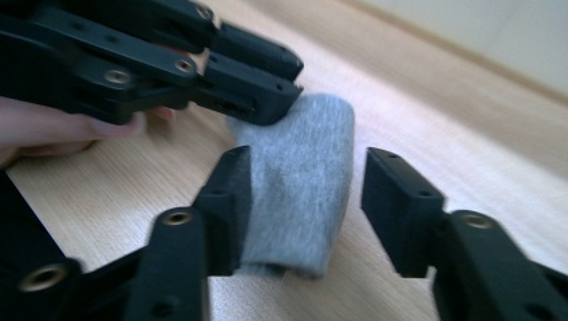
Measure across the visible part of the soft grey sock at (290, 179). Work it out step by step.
True size: about 5.6 cm
Edges: (290, 110), (290, 269)
Size in pixels = 269 - 110 = 159 px
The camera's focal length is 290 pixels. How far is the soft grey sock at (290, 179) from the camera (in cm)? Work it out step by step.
Distance = focal length * true size / size in pixels = 290 * 5.6 / 159 = 10.2 cm
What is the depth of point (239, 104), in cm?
11.5
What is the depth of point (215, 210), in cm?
7.0
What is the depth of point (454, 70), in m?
0.165
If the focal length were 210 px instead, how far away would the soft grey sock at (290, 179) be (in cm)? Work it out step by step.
Distance = focal length * true size / size in pixels = 210 * 5.6 / 159 = 7.4 cm
